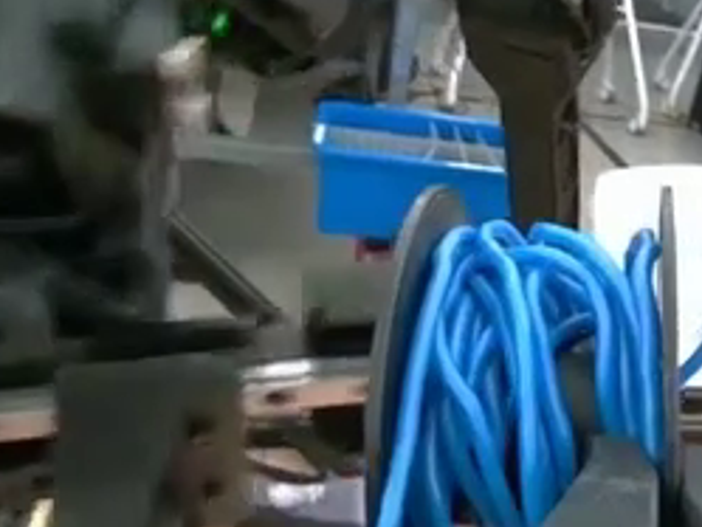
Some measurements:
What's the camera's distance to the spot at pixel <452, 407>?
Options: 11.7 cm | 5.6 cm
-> 11.7 cm
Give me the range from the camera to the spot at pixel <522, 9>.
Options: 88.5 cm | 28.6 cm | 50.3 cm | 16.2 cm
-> 50.3 cm
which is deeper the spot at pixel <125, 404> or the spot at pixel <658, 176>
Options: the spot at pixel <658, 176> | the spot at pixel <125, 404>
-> the spot at pixel <658, 176>
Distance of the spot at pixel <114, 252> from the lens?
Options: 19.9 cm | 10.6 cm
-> 19.9 cm
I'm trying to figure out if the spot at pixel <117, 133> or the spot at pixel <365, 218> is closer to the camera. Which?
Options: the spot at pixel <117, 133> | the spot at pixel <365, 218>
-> the spot at pixel <117, 133>
